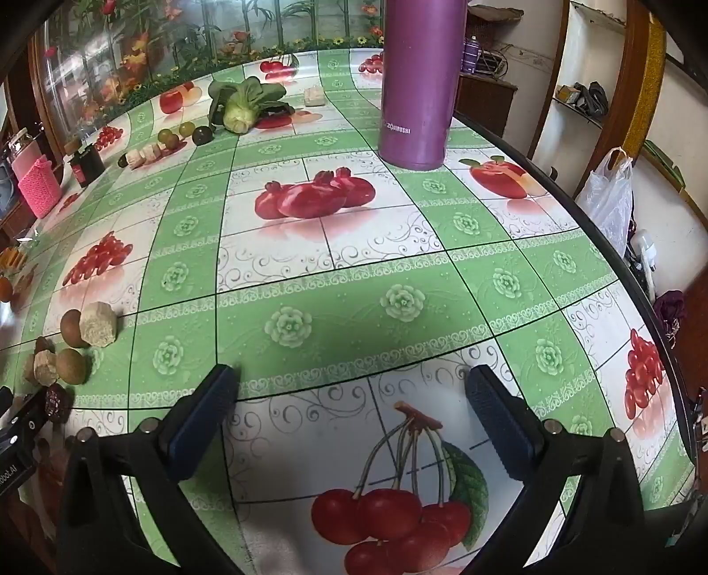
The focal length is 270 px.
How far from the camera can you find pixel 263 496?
79 millimetres

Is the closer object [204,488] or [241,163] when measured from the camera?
[204,488]

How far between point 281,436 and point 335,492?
3.1cm

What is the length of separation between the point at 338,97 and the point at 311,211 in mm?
320

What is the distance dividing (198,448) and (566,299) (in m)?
0.203

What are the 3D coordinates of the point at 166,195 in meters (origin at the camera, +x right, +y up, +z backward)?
(-0.171, 0.089, -0.198)

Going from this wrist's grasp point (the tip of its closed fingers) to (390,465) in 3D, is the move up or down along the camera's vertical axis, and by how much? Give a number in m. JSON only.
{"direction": "down", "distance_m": 0.030}

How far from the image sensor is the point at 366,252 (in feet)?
0.503

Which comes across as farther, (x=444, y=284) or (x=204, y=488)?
(x=444, y=284)

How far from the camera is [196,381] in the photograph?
107 mm

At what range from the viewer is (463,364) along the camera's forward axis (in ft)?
0.370

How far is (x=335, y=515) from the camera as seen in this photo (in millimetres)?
76

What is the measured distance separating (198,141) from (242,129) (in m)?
0.061

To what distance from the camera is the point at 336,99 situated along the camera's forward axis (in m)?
0.355

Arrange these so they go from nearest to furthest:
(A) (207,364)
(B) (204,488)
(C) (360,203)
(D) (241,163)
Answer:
1. (B) (204,488)
2. (A) (207,364)
3. (C) (360,203)
4. (D) (241,163)

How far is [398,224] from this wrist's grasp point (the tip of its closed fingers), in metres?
0.093

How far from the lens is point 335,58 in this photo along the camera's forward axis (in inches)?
14.02

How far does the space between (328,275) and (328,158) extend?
0.451ft

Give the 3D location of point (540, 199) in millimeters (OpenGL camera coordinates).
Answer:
(177, 86, -198)

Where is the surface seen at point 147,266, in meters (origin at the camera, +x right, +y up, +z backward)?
(-0.139, 0.018, -0.148)

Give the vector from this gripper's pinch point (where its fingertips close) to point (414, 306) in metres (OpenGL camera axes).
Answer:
(0.030, 0.029, -0.003)

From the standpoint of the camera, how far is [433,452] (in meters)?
0.090

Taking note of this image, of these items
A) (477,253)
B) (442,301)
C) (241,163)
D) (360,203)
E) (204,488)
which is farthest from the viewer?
(241,163)

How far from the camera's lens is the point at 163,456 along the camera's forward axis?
5.2cm

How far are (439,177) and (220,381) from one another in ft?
0.704

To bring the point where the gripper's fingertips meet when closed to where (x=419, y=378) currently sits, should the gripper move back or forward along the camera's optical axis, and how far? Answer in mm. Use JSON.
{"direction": "back", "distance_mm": 20}

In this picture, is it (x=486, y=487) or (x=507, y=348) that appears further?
(x=507, y=348)
